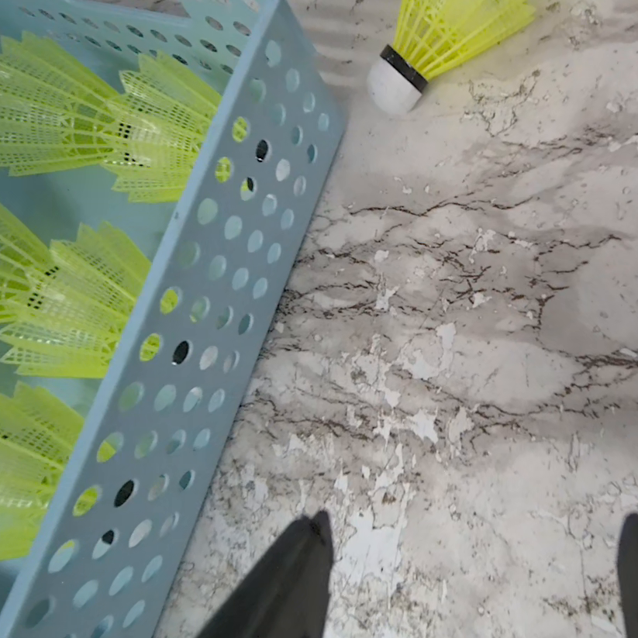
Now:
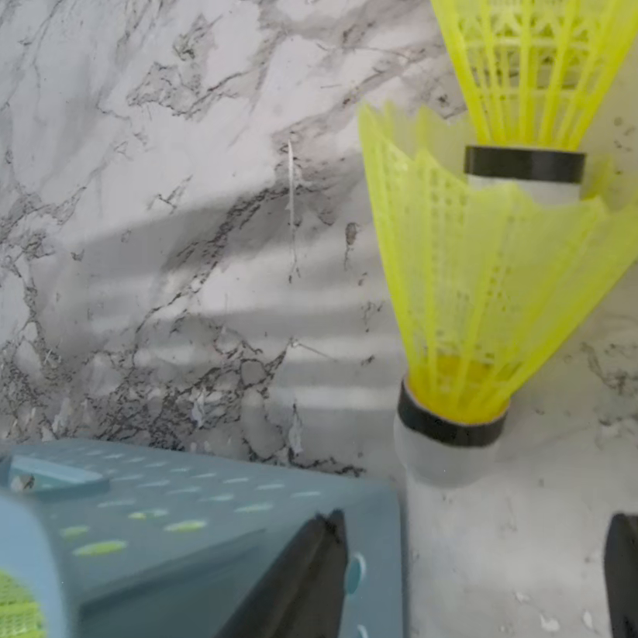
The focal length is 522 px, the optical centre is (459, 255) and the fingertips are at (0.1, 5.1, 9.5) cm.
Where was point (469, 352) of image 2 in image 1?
[435, 23]
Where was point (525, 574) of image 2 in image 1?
[402, 169]
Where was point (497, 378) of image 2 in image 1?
[437, 51]
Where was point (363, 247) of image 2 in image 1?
[366, 6]
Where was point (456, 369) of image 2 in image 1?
[424, 33]
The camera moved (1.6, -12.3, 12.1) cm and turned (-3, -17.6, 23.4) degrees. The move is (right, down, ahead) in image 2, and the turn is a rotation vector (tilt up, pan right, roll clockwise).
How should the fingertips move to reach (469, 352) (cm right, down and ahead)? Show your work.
Same point in image 1: (435, 23)
Lens distortion: small, but non-square pixels can throw off triangulation
Estimated depth ≈ 9.9 cm
Right of the camera = (x − centre x) × depth ÷ focal length = (469 − 459) × 9.9 ÷ 522 = 0.2 cm
Down from the camera = (y − centre y) × depth ÷ focal length = (352 − 255) × 9.9 ÷ 522 = 1.8 cm
Offset = (right, down, depth) − fingertips = (0.2, 1.8, 9.9) − (0.1, 5.1, 9.5) = (0.1, -3.3, 0.4) cm
Between the fingers? no
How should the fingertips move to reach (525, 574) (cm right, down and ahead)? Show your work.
Same point in image 1: (402, 169)
Lens distortion: small
Without the rotation = (402, 169) rotated by (3, 17.6, -23.4) degrees = (524, 138)
Parallax in y = 138 − 574 = -436 px
Pixels from centre = 138 − 255 = -117 px
Depth = (focal length × move down − pixels from centre × move ahead) ÷ parallax = (522 × (-12.3) − (-117) × 12.1) ÷ (-436) = (-6420.6 − (-1415.7)) ÷ (-436) = -5004.9 ÷ (-436) = 11.5 cm
Right of the camera ≈ 1.4 cm
Down from the camera ≈ 6.6 cm
Offset = (right, down, depth) − fingertips = (1.4, 6.6, 11.5) − (0.1, 5.1, 9.5) = (1.3, 1.5, 2.0) cm
Between the fingers? no
